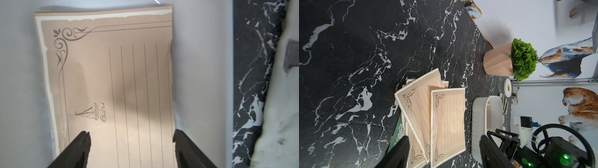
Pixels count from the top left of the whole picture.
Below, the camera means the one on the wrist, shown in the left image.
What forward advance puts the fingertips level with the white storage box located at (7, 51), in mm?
Approximately 49mm.
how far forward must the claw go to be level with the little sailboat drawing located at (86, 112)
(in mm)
Approximately 33mm.
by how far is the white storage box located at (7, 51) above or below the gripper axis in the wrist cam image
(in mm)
Up 48mm.
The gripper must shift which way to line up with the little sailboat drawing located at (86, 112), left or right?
Left.
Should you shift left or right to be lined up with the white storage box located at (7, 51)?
Left.
